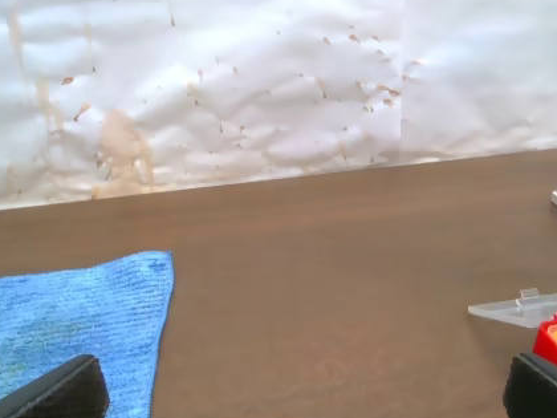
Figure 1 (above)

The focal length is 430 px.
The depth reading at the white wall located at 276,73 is 575 mm.
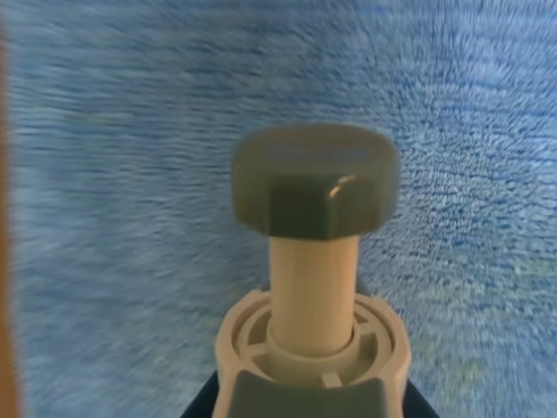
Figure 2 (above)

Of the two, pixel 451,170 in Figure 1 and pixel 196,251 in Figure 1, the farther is pixel 451,170 in Figure 1.
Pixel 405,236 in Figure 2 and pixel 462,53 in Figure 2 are 65 mm apart.
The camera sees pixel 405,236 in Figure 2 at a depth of 157 mm.
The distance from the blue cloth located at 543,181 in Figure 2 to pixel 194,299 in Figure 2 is 138 mm.
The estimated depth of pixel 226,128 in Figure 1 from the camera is 595 mm.
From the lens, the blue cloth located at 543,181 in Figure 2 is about 145 mm away.
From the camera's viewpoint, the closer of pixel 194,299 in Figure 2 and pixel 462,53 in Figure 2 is pixel 462,53 in Figure 2.
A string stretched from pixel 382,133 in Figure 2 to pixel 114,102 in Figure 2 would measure 102 mm.
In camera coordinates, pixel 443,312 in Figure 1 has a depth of 357 mm.
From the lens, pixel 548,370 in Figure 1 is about 78 mm away.
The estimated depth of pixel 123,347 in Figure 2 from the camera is 187 mm.
